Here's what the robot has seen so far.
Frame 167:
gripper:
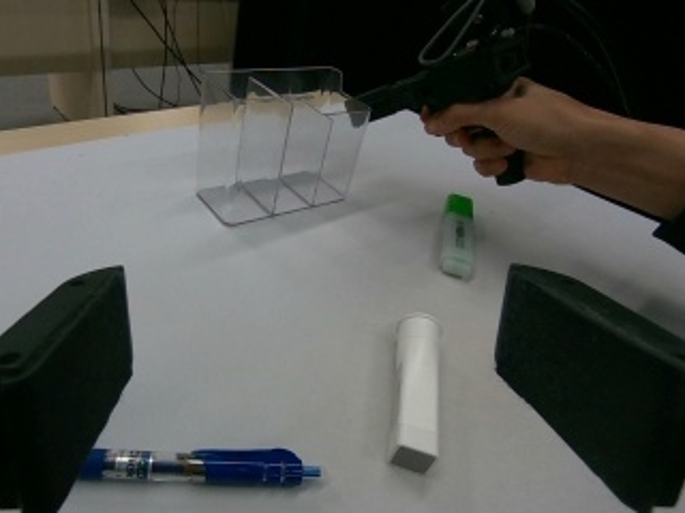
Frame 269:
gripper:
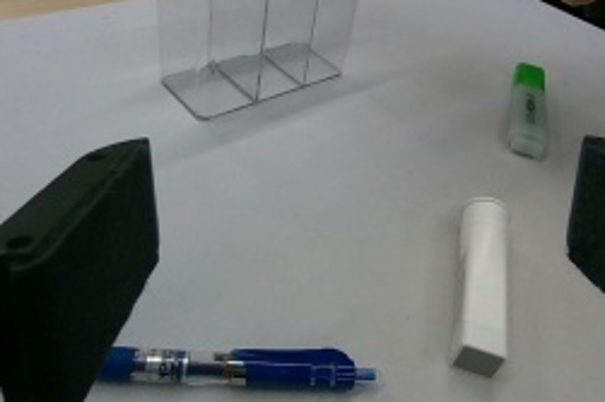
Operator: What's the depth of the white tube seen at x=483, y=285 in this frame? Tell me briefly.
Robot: Looks like 23.5 cm.
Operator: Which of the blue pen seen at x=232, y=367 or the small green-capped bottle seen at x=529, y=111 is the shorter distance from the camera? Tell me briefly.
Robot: The blue pen sits closer.
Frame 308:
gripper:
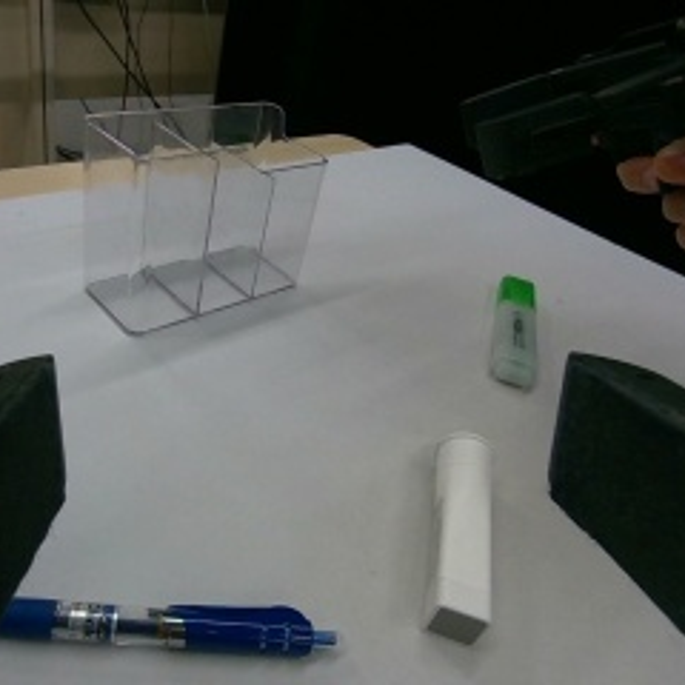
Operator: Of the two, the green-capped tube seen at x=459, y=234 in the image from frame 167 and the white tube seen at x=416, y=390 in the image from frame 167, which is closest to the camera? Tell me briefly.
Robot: Looks like the white tube.
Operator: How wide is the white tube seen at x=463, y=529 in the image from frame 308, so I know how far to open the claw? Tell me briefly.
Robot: Maybe 2.0 cm.
